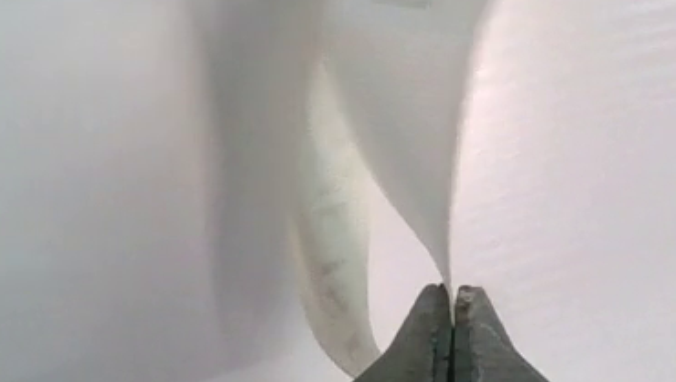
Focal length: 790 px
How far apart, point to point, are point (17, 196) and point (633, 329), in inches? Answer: Roughly 6.3 inches.
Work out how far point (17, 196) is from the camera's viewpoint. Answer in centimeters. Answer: 15.1 centimeters from the camera.
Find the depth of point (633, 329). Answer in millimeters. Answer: I'd say 214 millimeters.
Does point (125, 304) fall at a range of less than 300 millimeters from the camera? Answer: Yes
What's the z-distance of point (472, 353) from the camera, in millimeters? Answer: Approximately 104 millimeters.
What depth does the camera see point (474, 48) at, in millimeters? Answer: Its depth is about 167 millimeters.
